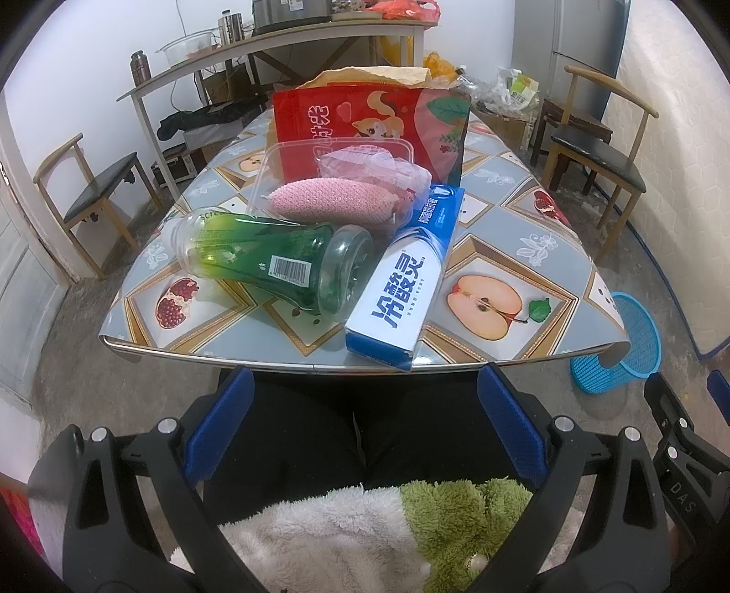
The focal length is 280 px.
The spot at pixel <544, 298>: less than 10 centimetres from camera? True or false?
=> false
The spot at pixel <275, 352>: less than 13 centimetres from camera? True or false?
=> false
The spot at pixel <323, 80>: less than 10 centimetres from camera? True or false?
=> false
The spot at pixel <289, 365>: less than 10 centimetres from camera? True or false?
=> false
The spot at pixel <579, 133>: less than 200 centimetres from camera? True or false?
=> true
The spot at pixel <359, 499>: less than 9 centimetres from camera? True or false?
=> false
